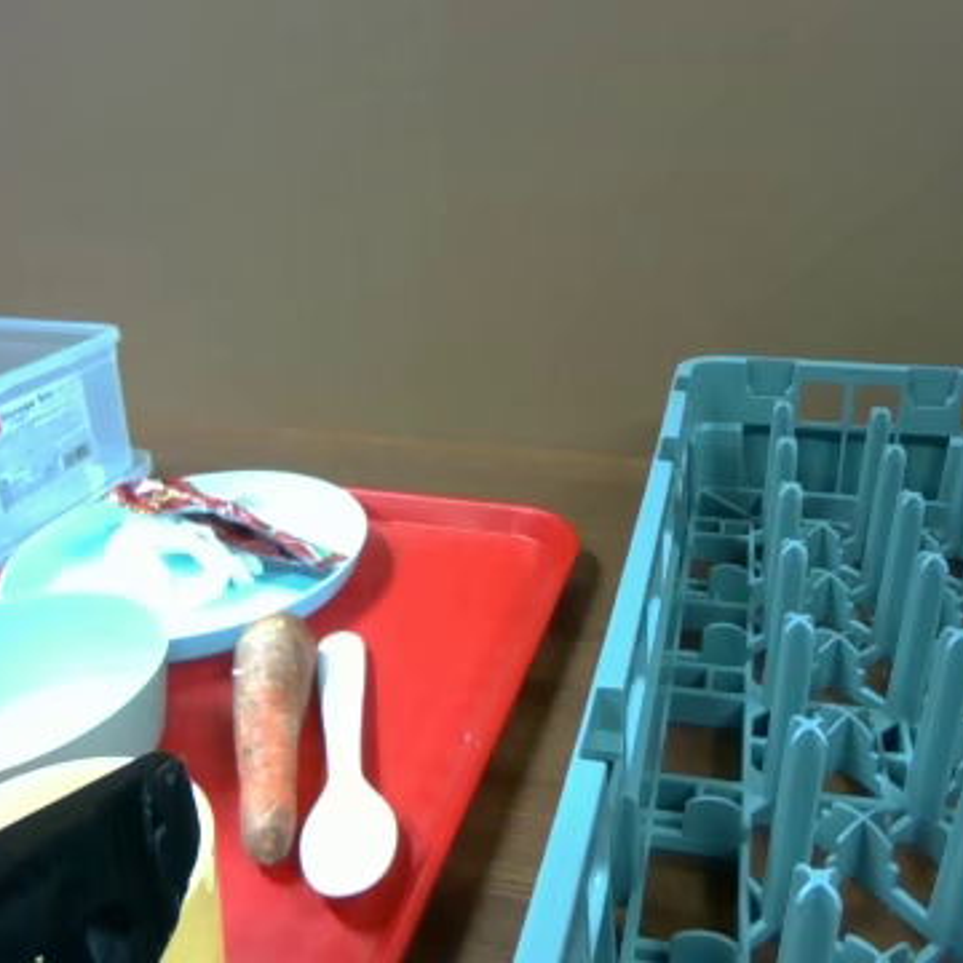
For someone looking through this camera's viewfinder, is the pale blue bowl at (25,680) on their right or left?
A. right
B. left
B. left

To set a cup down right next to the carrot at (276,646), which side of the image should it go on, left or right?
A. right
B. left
B. left

